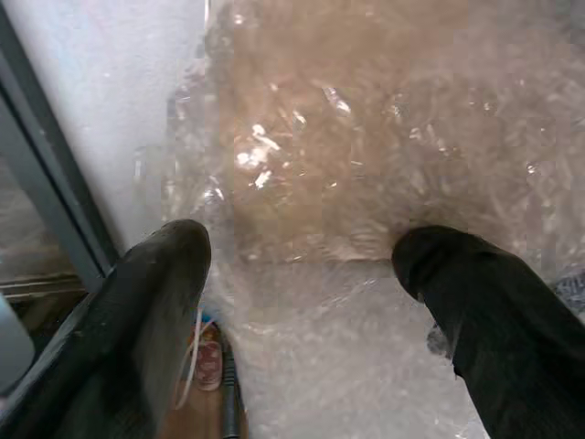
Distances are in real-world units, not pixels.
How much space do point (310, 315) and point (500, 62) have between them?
96mm

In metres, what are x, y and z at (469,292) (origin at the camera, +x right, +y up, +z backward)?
(0.036, -0.015, -0.076)

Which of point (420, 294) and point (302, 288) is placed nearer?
point (420, 294)

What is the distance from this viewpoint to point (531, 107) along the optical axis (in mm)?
90

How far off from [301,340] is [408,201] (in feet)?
0.198

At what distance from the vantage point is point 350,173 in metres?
0.095

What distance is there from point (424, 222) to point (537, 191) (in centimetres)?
2.9

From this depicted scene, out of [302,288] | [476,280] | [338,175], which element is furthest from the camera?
[302,288]

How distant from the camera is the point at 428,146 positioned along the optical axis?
9.1 centimetres

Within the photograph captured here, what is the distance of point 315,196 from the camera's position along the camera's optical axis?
9.8 centimetres

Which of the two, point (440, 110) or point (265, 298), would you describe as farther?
point (265, 298)

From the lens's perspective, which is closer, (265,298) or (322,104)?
(322,104)

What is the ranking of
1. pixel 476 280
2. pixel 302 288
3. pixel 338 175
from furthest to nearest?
1. pixel 302 288
2. pixel 338 175
3. pixel 476 280

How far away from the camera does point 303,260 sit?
11.4cm

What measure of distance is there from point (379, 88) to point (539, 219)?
5.4 cm

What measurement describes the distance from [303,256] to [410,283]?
3.3cm

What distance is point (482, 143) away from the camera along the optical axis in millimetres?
91

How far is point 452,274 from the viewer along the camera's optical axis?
0.082 meters

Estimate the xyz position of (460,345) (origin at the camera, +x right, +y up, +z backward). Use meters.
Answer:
(0.035, -0.026, -0.077)

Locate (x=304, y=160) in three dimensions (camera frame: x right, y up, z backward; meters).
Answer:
(0.002, 0.015, -0.093)

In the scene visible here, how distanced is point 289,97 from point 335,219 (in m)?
0.035

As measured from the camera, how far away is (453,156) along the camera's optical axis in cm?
9.1

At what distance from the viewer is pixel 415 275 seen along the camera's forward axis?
92 millimetres
